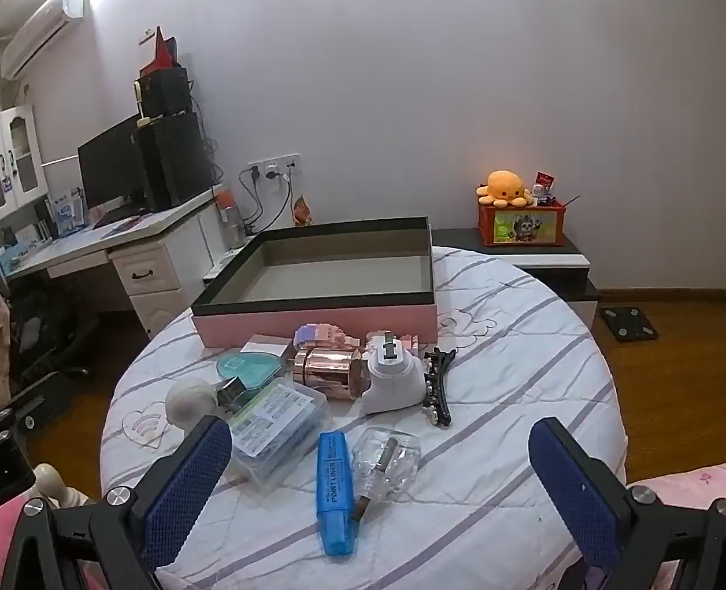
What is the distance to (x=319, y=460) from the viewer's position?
245 mm

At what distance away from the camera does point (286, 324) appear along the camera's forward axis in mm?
373

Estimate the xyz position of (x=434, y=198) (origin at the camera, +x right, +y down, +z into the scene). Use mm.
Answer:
(299, -411, 1447)

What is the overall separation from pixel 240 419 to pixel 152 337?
132.7 centimetres

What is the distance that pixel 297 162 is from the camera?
1.441 meters

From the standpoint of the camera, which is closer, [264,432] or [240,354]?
[264,432]

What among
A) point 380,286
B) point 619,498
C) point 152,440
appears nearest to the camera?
point 619,498

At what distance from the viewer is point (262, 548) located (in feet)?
0.620

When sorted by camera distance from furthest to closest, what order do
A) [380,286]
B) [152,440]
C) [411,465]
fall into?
1. [380,286]
2. [152,440]
3. [411,465]

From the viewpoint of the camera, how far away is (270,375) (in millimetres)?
314

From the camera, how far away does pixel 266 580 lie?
168mm

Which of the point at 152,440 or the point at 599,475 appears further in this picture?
the point at 152,440

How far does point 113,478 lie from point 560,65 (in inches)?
68.11

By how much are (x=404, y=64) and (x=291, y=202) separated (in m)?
0.762

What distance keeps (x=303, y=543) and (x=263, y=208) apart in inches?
60.04

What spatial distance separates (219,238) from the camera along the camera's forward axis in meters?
1.462

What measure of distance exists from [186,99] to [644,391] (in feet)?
7.177

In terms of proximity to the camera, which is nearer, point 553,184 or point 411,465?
point 411,465

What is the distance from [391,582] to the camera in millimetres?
162

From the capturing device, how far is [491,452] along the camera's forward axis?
23.5cm

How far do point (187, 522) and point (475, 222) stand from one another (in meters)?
1.545

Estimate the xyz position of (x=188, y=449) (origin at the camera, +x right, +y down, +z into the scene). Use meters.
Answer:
(-0.048, 0.041, 0.081)

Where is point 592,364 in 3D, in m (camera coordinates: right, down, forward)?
(0.223, 0.064, 0.290)
